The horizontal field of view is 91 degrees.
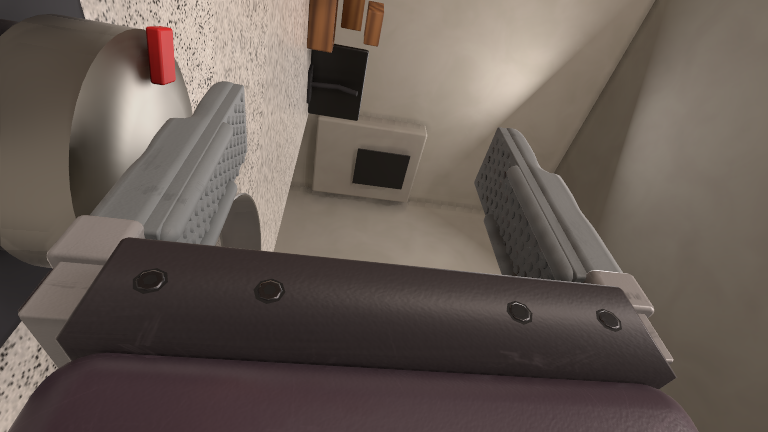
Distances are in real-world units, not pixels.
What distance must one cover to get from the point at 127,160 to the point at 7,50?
1.70 inches

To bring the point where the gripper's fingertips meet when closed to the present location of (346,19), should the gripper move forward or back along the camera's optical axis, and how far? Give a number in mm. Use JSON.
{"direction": "forward", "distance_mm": 1492}

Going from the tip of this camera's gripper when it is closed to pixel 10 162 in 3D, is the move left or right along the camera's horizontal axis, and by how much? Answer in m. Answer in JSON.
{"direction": "left", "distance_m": 0.105}

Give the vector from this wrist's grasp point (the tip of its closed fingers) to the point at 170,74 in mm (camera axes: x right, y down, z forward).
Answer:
(-79, -25, -1)

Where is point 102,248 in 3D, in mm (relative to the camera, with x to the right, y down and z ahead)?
(-52, 6, 71)

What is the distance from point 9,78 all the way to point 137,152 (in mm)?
39

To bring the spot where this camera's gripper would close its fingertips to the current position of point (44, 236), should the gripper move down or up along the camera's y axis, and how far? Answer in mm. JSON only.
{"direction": "down", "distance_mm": 37}

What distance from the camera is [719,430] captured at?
70.71 inches

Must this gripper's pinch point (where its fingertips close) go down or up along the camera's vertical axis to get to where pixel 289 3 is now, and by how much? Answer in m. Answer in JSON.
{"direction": "up", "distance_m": 0.519}

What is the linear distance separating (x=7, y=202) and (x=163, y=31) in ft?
0.249

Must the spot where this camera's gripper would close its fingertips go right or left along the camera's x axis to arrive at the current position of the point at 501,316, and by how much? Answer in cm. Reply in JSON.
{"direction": "right", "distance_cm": 2.5}

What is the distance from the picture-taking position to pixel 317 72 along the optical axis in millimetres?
1786

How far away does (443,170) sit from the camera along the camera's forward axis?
3343mm

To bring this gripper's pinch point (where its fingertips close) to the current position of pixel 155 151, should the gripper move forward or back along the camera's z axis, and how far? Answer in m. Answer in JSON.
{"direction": "back", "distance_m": 0.054}

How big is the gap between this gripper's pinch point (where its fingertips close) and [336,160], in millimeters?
2967

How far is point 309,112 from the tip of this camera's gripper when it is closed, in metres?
1.874

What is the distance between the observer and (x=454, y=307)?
6.6 centimetres

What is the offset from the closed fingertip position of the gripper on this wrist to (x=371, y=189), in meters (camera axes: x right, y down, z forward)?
(-0.102, -0.197, 3.120)

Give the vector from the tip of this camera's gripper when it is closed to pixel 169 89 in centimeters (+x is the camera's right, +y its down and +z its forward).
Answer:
(-8.6, -2.3, 1.2)

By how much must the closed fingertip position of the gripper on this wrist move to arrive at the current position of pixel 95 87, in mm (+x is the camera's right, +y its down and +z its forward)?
(-86, -10, -30)
